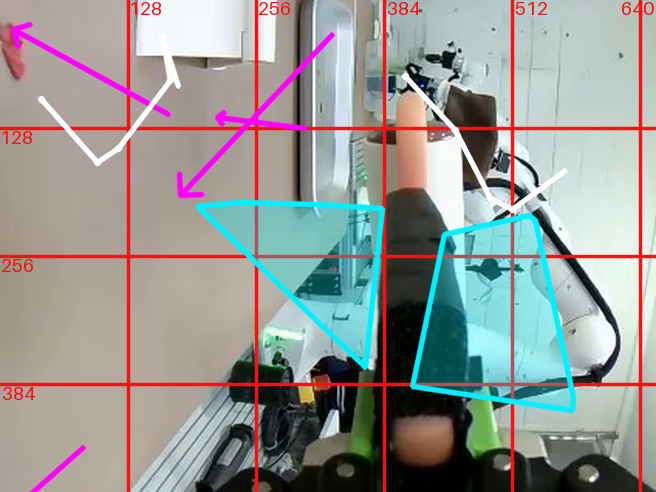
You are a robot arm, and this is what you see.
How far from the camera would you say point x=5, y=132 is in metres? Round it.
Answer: 0.3
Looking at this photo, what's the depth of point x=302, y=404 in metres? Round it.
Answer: 1.3
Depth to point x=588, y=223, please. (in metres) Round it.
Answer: 3.7
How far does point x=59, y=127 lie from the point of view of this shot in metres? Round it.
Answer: 0.3
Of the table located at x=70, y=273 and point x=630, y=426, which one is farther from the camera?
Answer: point x=630, y=426
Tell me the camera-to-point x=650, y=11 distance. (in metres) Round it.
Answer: 3.2
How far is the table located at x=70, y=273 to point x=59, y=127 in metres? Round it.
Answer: 0.1
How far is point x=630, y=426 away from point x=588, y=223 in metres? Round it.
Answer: 1.7
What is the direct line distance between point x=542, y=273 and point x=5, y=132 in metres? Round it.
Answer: 1.1
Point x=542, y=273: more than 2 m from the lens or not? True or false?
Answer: False
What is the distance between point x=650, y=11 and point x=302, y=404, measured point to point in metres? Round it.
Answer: 3.6
